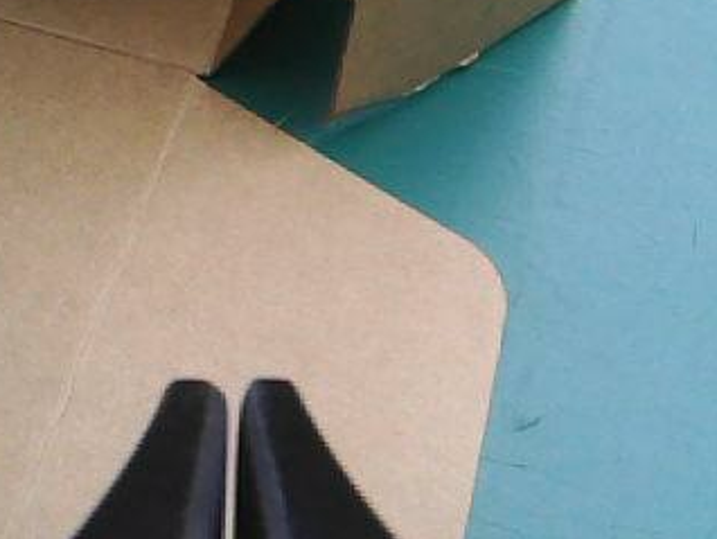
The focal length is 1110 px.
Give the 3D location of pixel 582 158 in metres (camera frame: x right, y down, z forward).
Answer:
(0.061, -0.031, 0.316)

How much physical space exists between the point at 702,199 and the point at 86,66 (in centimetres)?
17.2

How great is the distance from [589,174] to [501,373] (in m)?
0.065

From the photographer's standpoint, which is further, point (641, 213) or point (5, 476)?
point (641, 213)

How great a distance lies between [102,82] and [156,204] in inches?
1.63

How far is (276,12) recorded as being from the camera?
321 mm

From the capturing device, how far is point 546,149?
0.315 meters

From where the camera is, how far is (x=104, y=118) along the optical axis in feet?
0.975

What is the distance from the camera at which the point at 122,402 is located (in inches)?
10.47

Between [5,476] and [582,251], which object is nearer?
[5,476]

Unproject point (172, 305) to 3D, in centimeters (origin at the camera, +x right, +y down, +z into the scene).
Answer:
(-4.7, 0.9, 27.8)

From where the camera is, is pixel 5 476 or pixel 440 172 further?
pixel 440 172

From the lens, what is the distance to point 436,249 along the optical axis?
29.6 centimetres

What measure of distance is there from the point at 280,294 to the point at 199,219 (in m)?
0.029

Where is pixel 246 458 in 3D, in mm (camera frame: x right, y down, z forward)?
(-10, 17, 101)

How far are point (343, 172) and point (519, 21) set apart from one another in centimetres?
7.2

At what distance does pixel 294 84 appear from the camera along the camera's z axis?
31.2cm

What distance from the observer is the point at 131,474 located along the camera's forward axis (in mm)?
97

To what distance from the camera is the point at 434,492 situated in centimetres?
27.0

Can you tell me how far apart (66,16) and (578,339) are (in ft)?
0.542

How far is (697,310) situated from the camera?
0.302 metres
